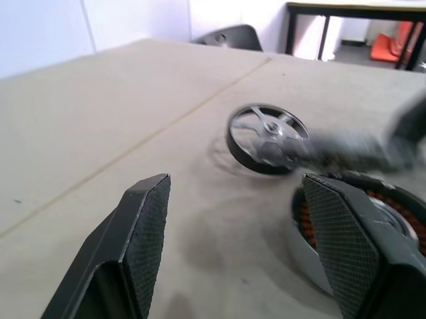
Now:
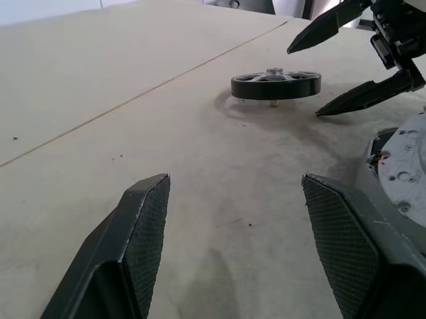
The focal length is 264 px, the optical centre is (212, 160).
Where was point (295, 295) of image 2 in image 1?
out of view
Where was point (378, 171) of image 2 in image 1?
hidden
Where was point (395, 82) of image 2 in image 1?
moved
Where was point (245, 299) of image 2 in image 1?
out of view
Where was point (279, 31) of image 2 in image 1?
[264, 69]
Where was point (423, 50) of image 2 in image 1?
moved
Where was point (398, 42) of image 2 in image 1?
moved
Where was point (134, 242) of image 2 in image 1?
on the gripper
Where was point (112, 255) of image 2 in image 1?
on the gripper
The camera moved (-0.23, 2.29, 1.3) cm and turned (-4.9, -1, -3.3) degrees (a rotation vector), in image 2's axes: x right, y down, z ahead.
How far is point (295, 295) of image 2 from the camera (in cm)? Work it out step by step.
In image 1: out of view, so can't triangulate
Depth ≈ 10.9 cm
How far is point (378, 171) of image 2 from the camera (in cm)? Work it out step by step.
In image 1: hidden, so can't triangulate
Depth ≈ 13.9 cm
